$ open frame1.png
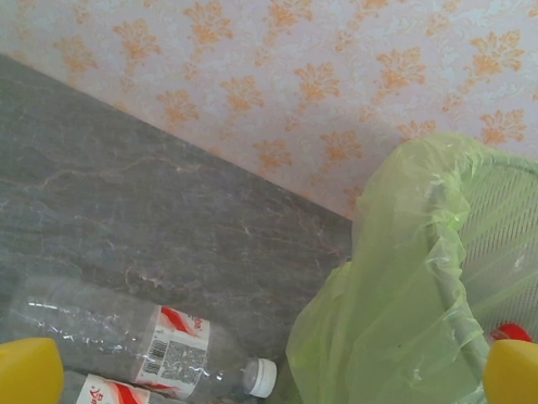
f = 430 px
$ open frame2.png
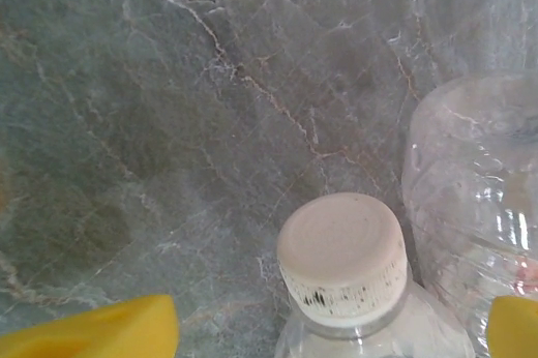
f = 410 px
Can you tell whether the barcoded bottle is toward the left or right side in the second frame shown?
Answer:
right
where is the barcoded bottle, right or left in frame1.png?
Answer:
left
